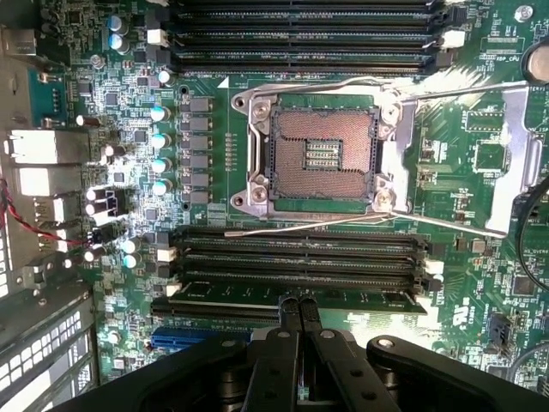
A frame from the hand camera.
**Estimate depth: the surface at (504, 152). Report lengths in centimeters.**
18.3 cm

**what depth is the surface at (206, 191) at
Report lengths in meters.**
0.193 m

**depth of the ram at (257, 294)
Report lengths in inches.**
7.4 in

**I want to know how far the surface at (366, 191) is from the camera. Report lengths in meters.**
0.189 m

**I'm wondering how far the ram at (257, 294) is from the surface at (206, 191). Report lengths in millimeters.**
65 mm

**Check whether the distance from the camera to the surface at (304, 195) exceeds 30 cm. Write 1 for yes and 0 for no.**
0

